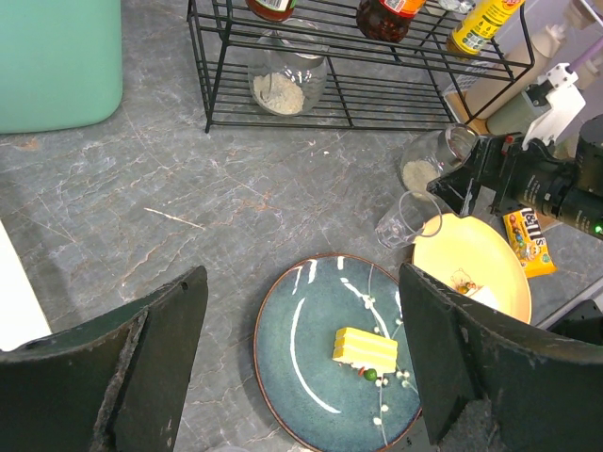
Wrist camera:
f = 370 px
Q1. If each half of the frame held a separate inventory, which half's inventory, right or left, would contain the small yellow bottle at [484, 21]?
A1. right

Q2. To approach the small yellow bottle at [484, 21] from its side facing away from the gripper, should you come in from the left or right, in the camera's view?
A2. right

